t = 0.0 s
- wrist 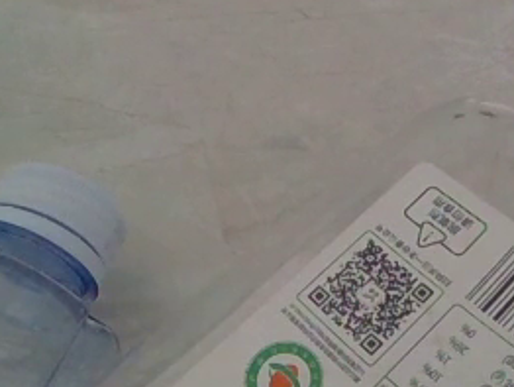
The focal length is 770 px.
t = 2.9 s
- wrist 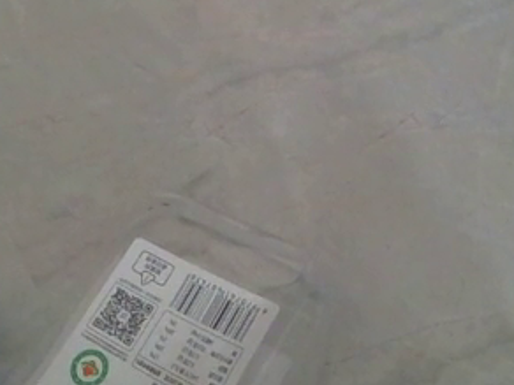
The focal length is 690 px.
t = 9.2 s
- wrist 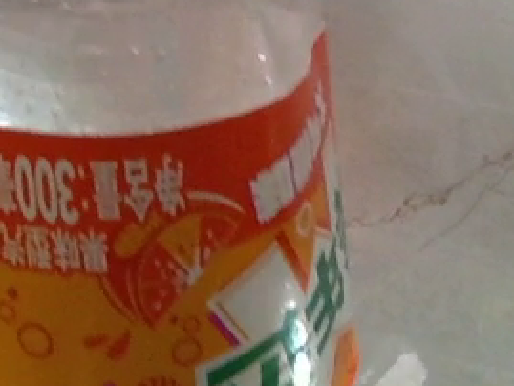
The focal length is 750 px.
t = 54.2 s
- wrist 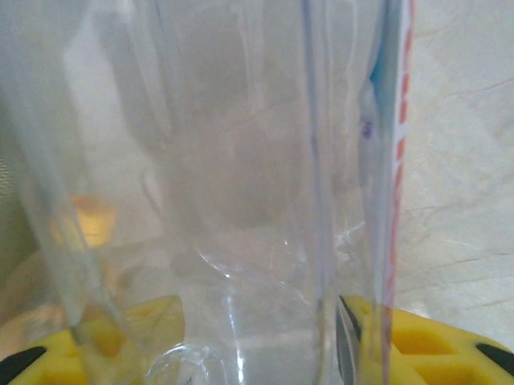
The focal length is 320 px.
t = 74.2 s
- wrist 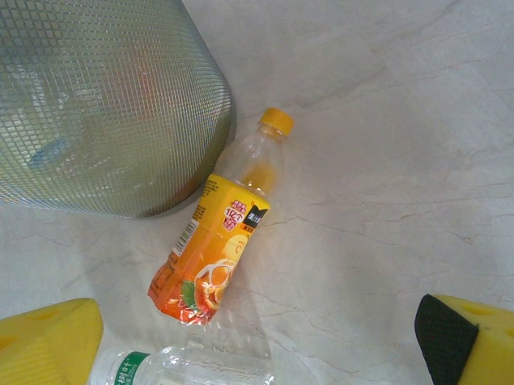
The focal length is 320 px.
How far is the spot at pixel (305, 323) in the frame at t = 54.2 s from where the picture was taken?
0.179 m
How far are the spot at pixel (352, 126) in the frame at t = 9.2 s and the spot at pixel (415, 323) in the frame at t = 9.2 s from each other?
0.034 m
